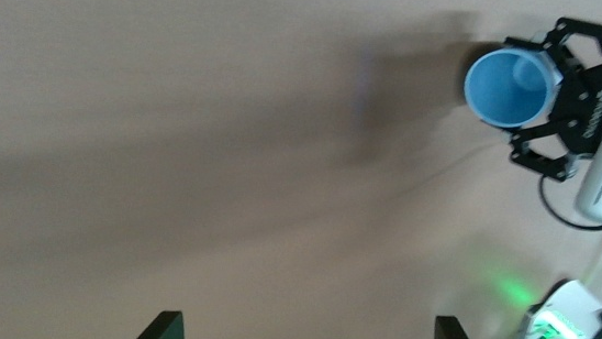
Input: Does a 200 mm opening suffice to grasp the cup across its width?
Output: Yes
